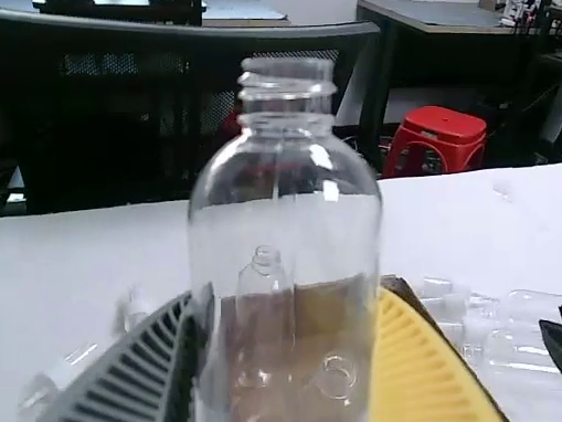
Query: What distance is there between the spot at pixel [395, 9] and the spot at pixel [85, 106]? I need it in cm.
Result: 189.4 cm
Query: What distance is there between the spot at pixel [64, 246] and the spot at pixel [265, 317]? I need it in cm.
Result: 44.4 cm
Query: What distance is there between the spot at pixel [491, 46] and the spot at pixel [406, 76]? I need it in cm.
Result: 42.6 cm
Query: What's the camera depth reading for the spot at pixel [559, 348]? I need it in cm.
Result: 23.3 cm
